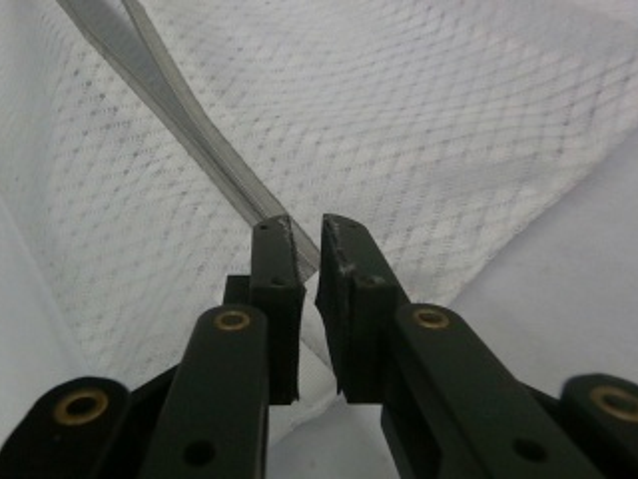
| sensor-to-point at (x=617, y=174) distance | 14.4 cm |
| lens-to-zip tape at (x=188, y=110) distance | 16.2 cm |
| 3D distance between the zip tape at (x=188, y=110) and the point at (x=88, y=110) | 4.1 cm |
